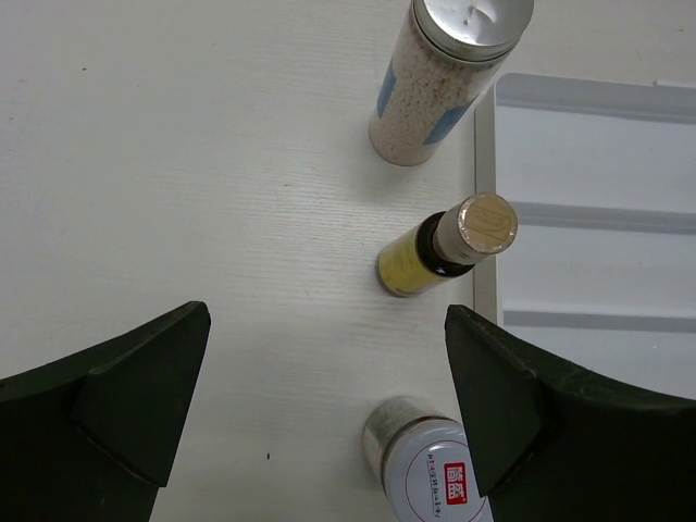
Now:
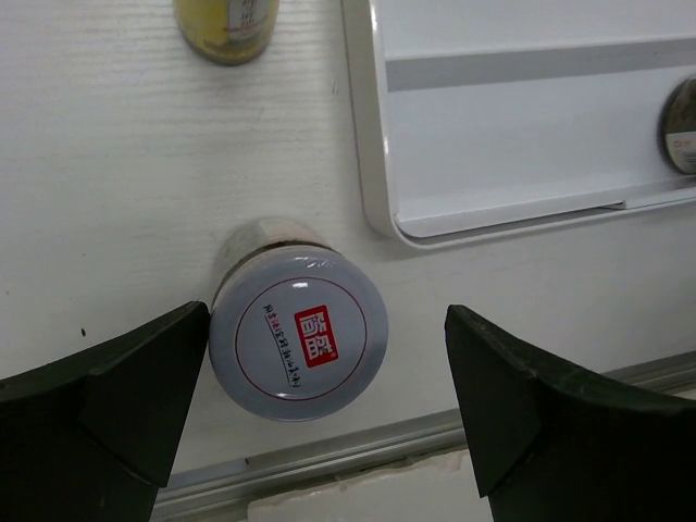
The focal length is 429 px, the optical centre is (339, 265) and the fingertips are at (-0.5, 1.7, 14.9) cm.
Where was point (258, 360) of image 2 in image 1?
[417, 492]
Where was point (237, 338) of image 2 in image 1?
[407, 474]
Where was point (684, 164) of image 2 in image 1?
out of view
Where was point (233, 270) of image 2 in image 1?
[401, 430]
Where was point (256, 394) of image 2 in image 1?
[414, 518]
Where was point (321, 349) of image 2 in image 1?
[457, 493]
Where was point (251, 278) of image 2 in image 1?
[418, 438]
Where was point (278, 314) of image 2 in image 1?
[435, 461]
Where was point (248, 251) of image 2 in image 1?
[410, 419]
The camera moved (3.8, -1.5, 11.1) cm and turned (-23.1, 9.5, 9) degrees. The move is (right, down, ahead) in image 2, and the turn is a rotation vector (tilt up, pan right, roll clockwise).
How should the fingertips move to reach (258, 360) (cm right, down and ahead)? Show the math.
Match in image 1: (417, 492)
Lens distortion: small
Without the rotation = (417, 492) rotated by (23.1, -9.5, -9) degrees = (357, 292)
Parallax in x = 357 - 258 = 99 px
Pixels from centre = 357 - 339 = 18 px
Depth = (focal length × move right - pixels from centre × move ahead) / parallax = (429 × 3.8 - 18 × 11.1) / 99 = (1630.2 - 199.8) / 99 = 1430.4 / 99 = 14.4 cm
Right of the camera = (x - centre x) × depth / focal length = (258 - 339) × 14.4 / 429 = -2.7 cm
Down from the camera = (y - centre y) × depth / focal length = (360 - 265) × 14.4 / 429 = 3.2 cm
Offset = (right, down, depth) - fingertips = (-2.7, 3.2, 14.4) - (-0.5, 1.7, 14.9) = (-2.2, 1.5, -0.5) cm
Between the fingers? maybe
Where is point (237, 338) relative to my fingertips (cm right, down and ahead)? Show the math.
Match in image 1: (407, 474)
Lens distortion: small
Without the rotation = (407, 474) rotated by (23.1, -9.5, -9) degrees = (347, 279)
Parallax in x = 347 - 237 = 110 px
Pixels from centre = 347 - 339 = 8 px
Depth = (focal length × move right - pixels from centre × move ahead) / parallax = (429 × 3.8 - 8 × 11.1) / 110 = (1630.2 - 88.8) / 110 = 1541.4 / 110 = 14.0 cm
Right of the camera = (x - centre x) × depth / focal length = (237 - 339) × 14.0 / 429 = -3.3 cm
Down from the camera = (y - centre y) × depth / focal length = (338 - 265) × 14.0 / 429 = 2.4 cm
Offset = (right, down, depth) - fingertips = (-3.3, 2.4, 14.0) - (-0.5, 1.7, 14.9) = (-2.8, 0.7, -0.9) cm
Between the fingers? maybe
